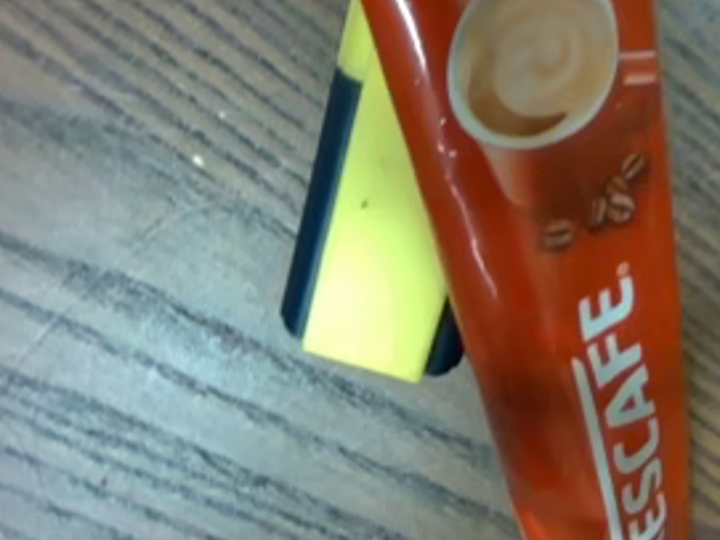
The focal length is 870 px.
<question>Work out how far the point at <41, 413> is from the point at <354, 464>.
[A] 2.5 cm
[B] 9.0 cm
[C] 4.7 cm
[D] 17.2 cm</question>
<answer>[C]</answer>
<question>Tell me how far into the scene the point at <107, 208> sits, measured from the camera.
[A] 12.3 cm
[B] 53.7 cm
[C] 25.7 cm</question>
<answer>[A]</answer>
<question>Depth to the point at <373, 474>, please.
[A] 23.3 cm
[B] 7.4 cm
[C] 13.1 cm</question>
<answer>[C]</answer>
<question>How far is the point at <213, 275> from me, looking through this camera?
[A] 17.4 cm
[B] 12.4 cm</question>
<answer>[B]</answer>
